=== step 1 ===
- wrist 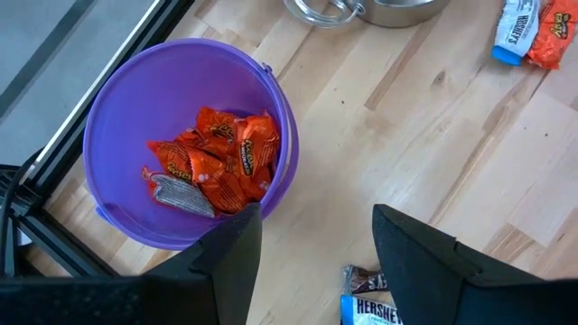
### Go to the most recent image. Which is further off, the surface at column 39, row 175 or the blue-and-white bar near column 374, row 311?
surface at column 39, row 175

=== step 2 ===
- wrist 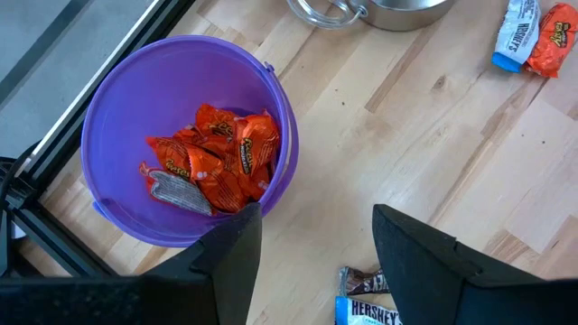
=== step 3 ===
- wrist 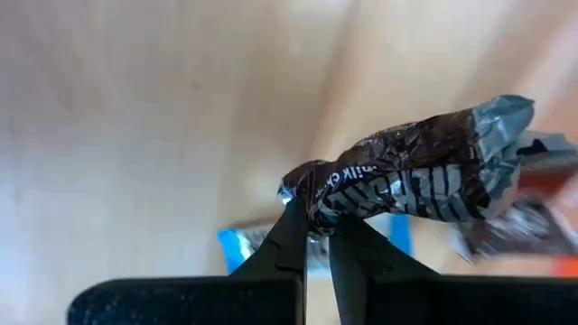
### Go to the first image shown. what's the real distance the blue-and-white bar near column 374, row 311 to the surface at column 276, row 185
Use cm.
17

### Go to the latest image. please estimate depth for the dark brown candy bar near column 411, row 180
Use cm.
7

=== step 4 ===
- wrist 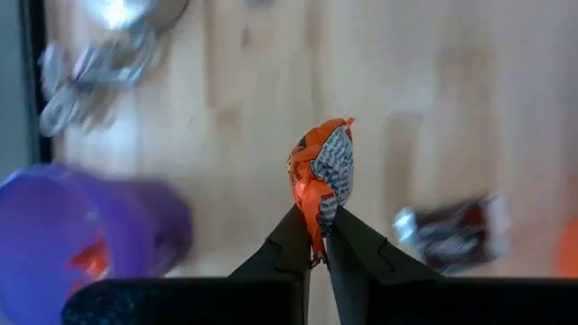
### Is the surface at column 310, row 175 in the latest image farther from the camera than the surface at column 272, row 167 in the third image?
No.

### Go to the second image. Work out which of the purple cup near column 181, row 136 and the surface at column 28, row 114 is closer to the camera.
purple cup near column 181, row 136

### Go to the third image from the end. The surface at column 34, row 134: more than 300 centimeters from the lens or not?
No.

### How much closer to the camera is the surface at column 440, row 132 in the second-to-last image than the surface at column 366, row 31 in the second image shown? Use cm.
24

